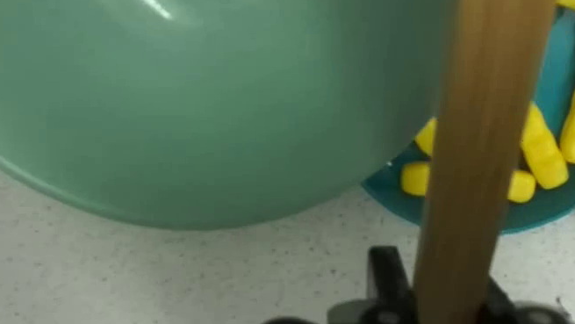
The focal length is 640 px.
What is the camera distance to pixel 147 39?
0.24 meters

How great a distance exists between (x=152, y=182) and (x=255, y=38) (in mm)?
72

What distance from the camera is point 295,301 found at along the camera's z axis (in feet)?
1.00

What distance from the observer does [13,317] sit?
0.33 meters

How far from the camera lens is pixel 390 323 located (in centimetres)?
12.3

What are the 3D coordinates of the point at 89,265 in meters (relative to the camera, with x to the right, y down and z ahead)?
(-0.095, 0.050, 0.309)

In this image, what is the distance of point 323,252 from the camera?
0.959ft

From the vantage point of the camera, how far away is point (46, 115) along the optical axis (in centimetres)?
20.2

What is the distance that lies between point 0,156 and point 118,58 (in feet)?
0.21

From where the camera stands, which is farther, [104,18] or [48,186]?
[104,18]

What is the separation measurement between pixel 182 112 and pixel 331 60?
0.06 meters

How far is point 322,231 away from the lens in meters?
0.29

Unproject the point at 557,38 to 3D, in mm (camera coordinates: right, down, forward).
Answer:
(100, -46, 240)

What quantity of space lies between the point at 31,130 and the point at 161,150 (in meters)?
0.04

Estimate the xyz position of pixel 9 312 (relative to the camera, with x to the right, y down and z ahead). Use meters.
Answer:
(-0.142, 0.077, 0.327)

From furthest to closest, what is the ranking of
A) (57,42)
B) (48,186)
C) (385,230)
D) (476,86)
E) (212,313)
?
(212,313) → (385,230) → (57,42) → (48,186) → (476,86)

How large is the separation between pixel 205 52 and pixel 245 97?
25 millimetres

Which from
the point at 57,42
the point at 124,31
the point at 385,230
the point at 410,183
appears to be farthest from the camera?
the point at 385,230

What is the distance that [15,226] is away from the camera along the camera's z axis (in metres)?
0.30

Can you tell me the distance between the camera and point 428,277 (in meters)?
0.13

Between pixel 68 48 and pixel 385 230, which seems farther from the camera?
pixel 385 230

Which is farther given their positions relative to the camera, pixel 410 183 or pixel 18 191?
pixel 18 191
